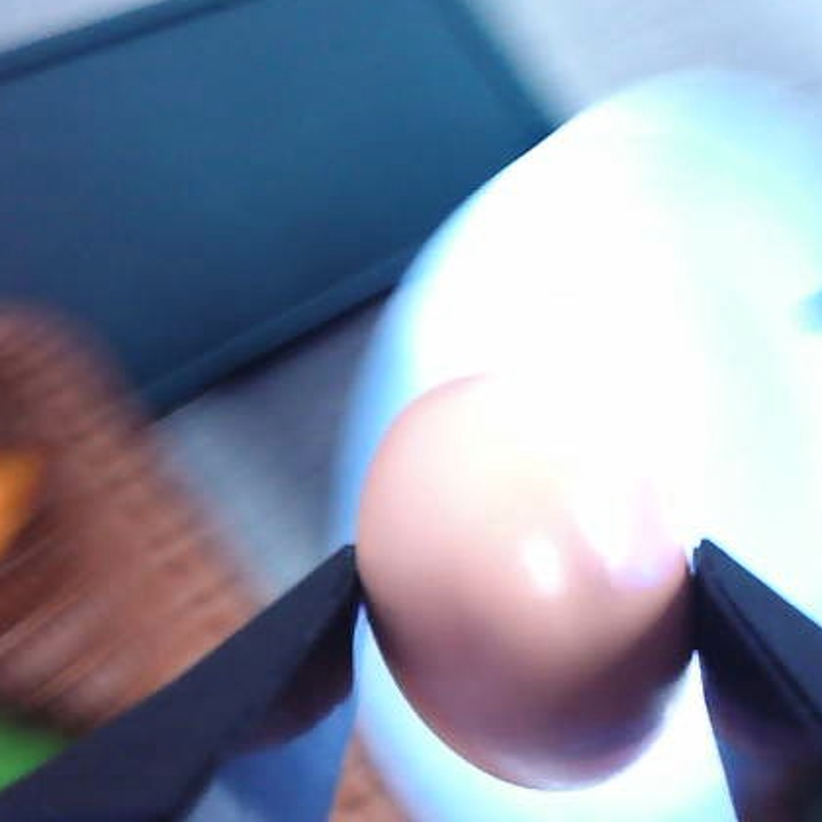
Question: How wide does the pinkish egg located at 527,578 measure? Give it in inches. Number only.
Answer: 1.6

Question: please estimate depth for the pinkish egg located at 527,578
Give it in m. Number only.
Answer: 0.104

